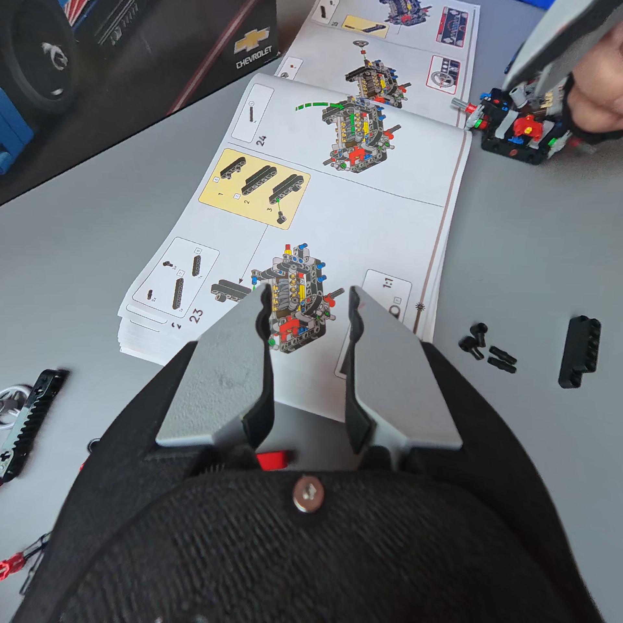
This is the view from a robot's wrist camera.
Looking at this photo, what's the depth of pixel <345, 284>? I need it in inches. Approximately 7.3 inches.
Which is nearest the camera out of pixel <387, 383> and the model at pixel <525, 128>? Pixel <387, 383> is in front.
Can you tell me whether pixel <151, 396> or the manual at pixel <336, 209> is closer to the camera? Pixel <151, 396> sits closer.
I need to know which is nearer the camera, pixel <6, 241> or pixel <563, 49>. I'd say pixel <563, 49>.
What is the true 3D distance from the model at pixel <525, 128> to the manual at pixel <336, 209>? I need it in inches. Roughly 7.5 inches.
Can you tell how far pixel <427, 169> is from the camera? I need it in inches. It's roughly 8.4 inches from the lens.
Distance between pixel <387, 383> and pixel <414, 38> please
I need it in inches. They're about 16.1 inches apart.
